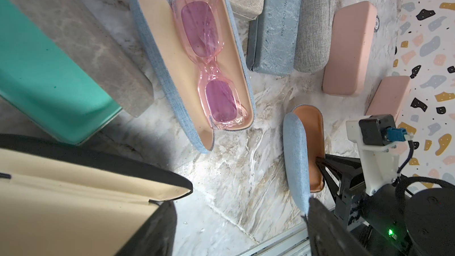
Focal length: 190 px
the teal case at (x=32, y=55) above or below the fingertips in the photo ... Above
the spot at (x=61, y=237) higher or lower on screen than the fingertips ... Lower
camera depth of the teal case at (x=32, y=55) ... 14.9 centimeters
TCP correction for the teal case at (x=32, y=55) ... Left 16.3 centimeters, up 5.0 centimeters
